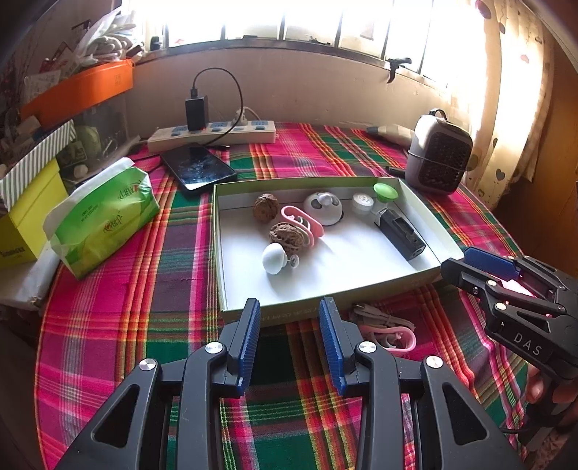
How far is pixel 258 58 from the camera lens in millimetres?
408

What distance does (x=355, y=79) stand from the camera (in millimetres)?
472

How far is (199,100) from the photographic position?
33.5 cm

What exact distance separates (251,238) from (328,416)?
0.170 m

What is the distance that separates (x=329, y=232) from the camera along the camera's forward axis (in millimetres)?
236

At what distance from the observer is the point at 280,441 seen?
9.9 centimetres

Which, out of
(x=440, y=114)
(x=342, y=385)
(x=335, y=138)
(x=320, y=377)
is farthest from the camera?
(x=335, y=138)

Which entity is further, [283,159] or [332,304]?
[283,159]

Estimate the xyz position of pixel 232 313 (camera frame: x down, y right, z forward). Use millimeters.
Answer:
(48, -35, 130)

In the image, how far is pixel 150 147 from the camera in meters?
0.353

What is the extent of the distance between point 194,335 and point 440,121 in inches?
16.16

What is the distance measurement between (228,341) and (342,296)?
94 millimetres

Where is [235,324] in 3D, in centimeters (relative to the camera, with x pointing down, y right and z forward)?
(3.9, -2.4, 9.2)

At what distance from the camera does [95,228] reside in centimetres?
16.7

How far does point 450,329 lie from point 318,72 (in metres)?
0.579

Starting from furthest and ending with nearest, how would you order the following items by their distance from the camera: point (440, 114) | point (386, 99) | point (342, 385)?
1. point (386, 99)
2. point (440, 114)
3. point (342, 385)

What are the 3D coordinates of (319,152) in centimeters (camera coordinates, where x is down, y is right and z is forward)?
(-15.1, 5.5, 39.2)

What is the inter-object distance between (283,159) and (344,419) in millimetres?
338

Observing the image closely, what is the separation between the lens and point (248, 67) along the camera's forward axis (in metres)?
0.420

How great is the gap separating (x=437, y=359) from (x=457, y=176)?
367mm

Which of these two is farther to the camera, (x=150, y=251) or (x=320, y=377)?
(x=150, y=251)

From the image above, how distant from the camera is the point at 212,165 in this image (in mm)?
304

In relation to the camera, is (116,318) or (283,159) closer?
(116,318)
